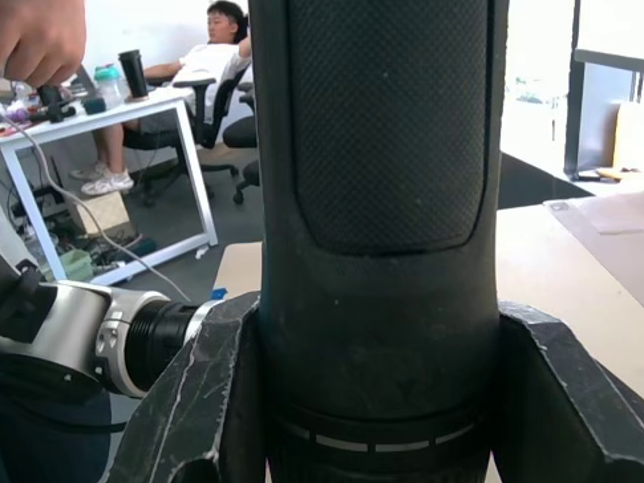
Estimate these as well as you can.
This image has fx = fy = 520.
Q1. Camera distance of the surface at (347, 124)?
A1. 6.1cm

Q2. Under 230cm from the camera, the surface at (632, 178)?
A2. yes

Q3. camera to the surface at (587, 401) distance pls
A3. 6.0cm

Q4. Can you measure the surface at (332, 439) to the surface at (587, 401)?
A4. 3.4cm

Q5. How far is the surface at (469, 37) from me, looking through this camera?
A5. 6.1cm

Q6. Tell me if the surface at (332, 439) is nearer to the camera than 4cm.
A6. no

